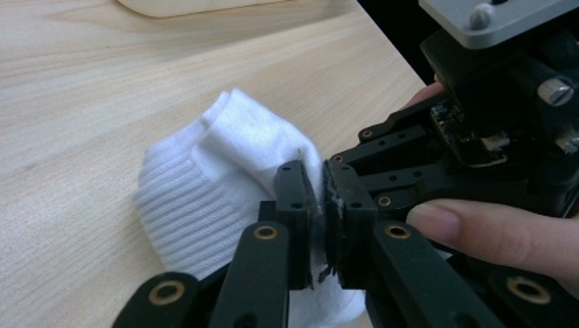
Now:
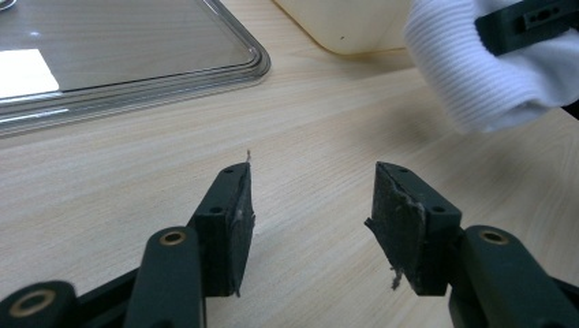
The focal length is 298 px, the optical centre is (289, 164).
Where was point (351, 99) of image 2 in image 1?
[153, 96]
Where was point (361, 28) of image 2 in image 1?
out of view
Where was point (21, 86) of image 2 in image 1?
out of view
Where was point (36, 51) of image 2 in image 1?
out of view
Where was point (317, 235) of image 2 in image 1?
out of view
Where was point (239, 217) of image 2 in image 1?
on the gripper
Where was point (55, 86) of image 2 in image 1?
out of view
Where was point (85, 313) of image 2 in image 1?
on the gripper
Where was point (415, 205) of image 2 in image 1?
on the gripper
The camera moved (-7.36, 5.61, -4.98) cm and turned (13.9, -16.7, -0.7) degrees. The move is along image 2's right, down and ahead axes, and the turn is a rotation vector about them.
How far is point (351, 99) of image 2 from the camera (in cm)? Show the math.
In image 1: (153, 96)
Lens distortion: small
Corrected for the turn = (153, 96) rotated by (-13.9, 16.7, 0.7) degrees = (251, 171)
Disparity in x = 251 - 351 = -100 px
Pixels from centre = 251 - 289 = -38 px
Depth = (focal length * move right - pixels from centre * move ahead) / disparity = (298 * (-7.36) - (-38) * (-4.98)) / (-100) = (-2193.28 - 189.24) / (-100) = -2382.52 / (-100) = 23.8 cm
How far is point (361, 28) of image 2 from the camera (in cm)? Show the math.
In image 1: out of view, so can't triangulate
Depth by eye: about 24.8 cm
